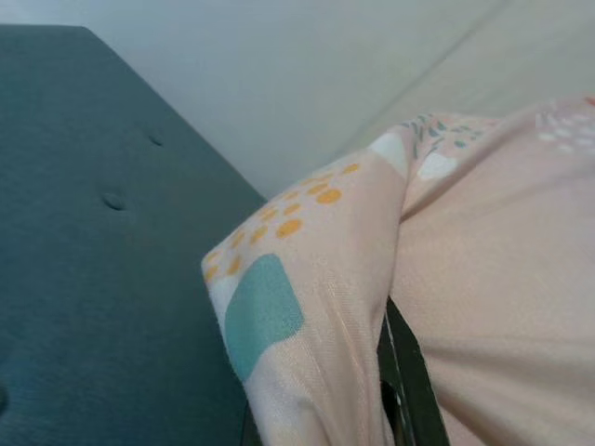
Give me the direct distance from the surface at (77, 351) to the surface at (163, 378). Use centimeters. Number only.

6.5

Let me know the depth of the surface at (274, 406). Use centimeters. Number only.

6.6

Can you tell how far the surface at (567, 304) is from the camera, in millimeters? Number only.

100

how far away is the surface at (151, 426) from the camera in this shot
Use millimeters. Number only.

243

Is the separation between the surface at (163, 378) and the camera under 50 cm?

Yes.

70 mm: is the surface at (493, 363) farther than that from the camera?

Yes.

